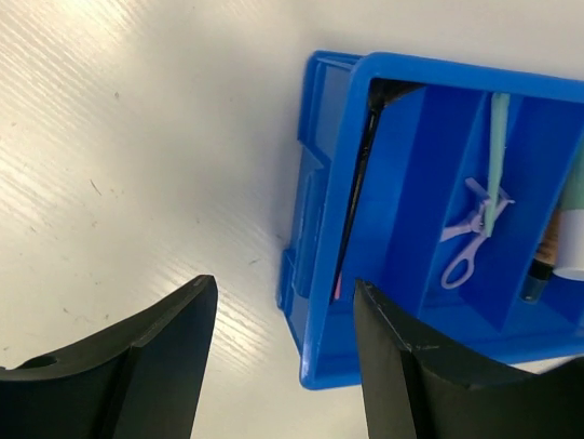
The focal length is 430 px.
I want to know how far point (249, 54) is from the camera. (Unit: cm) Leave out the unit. 25
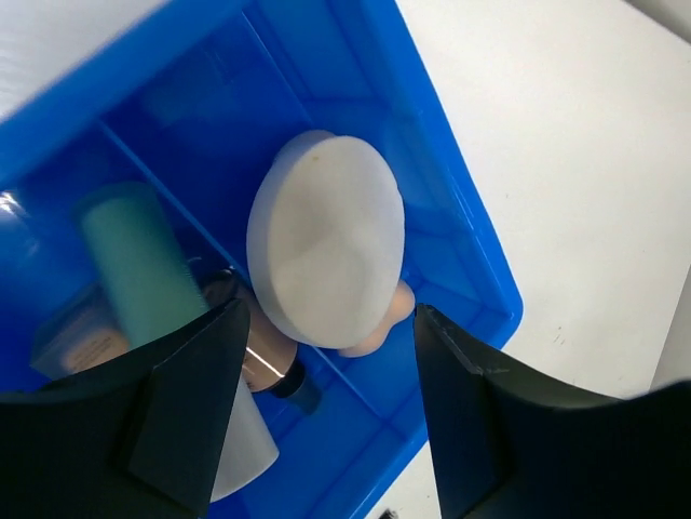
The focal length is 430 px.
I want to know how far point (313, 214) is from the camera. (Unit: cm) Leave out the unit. 16
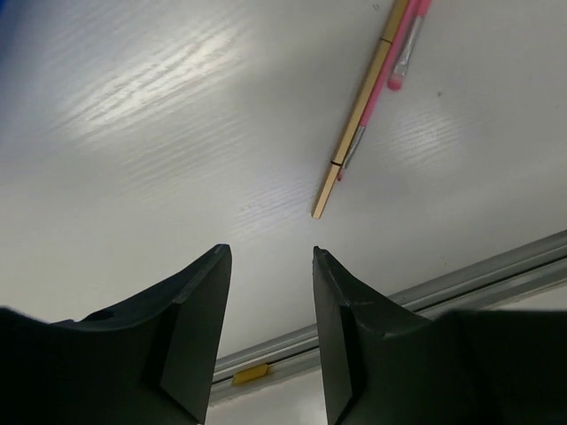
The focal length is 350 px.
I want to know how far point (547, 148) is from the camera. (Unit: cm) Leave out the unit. 22
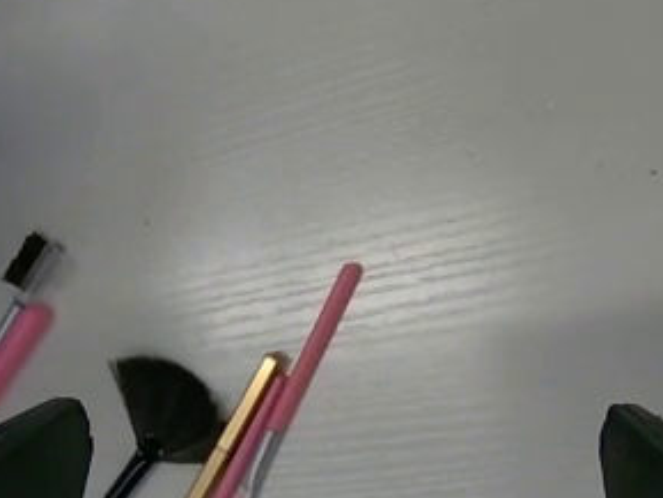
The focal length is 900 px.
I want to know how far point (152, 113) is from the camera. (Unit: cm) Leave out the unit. 34
